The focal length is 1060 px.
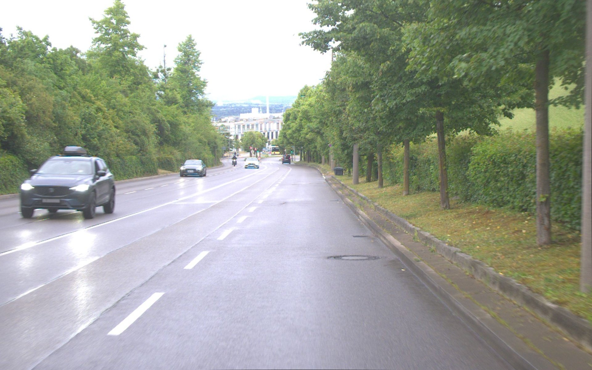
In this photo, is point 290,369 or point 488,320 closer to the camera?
point 290,369

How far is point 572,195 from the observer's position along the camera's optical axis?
15.2 meters

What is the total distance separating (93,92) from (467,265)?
181 ft

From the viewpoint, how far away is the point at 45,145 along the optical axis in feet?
154

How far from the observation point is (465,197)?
1030 inches

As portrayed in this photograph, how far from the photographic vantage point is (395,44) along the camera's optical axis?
21.6 metres

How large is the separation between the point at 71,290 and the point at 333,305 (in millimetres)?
3327

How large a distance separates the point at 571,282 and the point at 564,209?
5453 mm

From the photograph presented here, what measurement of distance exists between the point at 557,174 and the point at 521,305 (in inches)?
149

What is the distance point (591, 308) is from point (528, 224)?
8.43 m

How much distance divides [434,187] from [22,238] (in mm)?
14563

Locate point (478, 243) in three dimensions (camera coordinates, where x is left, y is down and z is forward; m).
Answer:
(-2.68, 0.91, 15.40)

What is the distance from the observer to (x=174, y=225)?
84.2 ft

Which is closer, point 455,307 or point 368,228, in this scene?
point 455,307

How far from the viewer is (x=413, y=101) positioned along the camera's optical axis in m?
21.4

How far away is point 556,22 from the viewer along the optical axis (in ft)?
39.0

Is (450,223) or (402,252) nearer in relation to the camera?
(402,252)

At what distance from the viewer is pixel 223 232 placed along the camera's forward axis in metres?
23.9

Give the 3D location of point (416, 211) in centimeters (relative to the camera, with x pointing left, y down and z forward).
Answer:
(-298, 73, 2572)

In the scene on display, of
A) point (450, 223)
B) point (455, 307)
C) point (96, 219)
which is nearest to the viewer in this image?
point (455, 307)

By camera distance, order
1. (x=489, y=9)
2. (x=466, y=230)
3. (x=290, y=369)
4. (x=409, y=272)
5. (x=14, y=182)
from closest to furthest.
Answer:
(x=290, y=369) → (x=489, y=9) → (x=409, y=272) → (x=466, y=230) → (x=14, y=182)

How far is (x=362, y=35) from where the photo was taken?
912 inches

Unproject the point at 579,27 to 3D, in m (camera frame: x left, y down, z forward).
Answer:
(-3.46, -1.85, 12.83)
